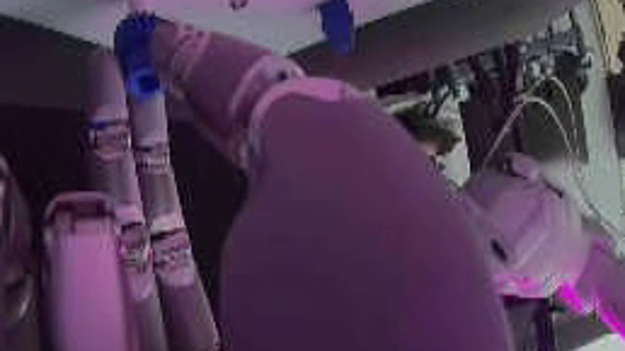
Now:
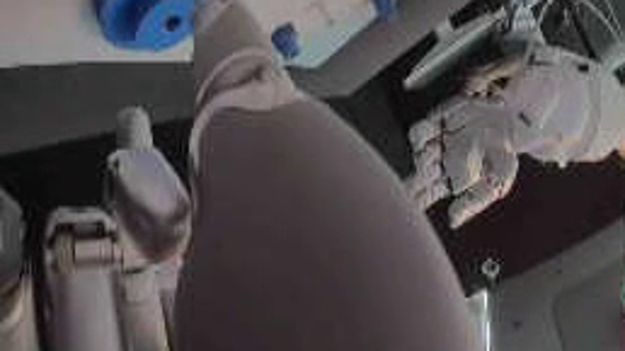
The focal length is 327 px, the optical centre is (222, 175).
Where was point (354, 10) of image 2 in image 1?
[288, 15]
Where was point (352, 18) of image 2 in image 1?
[282, 27]
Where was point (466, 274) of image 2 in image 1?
hidden
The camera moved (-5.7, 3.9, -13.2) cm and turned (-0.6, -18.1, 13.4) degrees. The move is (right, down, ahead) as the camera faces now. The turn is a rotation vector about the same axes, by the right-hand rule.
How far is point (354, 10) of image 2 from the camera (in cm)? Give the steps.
Match in image 1: (288, 15)
Lens distortion: too large to triangulate
Depth by eye ≈ 31.2 cm
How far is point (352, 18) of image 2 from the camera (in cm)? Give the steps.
Match in image 1: (282, 27)
Lens distortion: too large to triangulate
Depth by eye ≈ 32.8 cm
